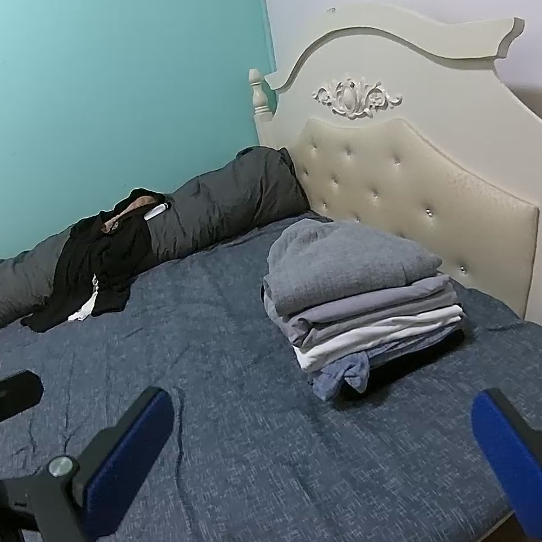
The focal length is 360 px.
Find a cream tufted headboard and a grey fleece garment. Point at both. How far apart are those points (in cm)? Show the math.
Cream tufted headboard: pixel (399, 123), depth ≈ 69.6 cm
Grey fleece garment: pixel (318, 263), depth ≈ 49.9 cm
Gap in the image plane ≈ 35.9 cm
Depth gap = 69.6 - 49.9 = 19.7 cm
Distance = √(gap in the image plane² + depth gap²) = √(35.9² + 19.7²) = 40.9 cm
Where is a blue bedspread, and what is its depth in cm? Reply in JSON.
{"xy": [280, 502], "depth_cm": 38.7}
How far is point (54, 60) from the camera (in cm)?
90.1
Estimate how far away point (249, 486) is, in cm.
41.7
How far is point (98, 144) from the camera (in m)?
1.153
